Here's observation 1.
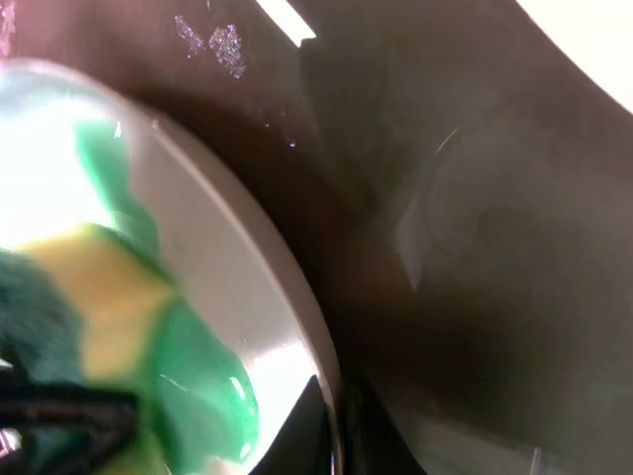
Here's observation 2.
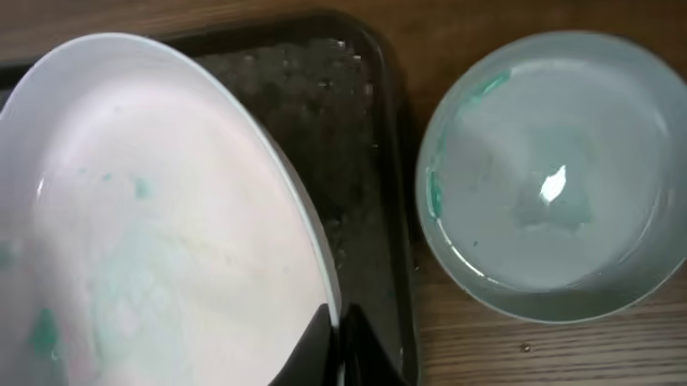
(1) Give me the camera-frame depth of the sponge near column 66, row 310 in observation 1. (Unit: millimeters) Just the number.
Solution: 114
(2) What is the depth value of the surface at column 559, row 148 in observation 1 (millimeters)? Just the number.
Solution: 67
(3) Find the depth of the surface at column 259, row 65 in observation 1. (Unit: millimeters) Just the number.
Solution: 96
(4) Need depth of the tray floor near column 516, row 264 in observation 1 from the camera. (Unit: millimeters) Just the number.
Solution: 75
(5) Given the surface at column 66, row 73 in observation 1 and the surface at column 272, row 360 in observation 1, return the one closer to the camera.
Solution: surface at column 272, row 360 in observation 1
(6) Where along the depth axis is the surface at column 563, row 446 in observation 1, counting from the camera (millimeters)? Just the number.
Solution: 79
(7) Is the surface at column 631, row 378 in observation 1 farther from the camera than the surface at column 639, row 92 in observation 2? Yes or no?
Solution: no
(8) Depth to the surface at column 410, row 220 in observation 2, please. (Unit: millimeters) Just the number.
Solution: 251
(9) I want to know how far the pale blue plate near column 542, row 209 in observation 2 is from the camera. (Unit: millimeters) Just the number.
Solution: 244
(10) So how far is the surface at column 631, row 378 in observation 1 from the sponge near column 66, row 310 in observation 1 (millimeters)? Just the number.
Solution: 127
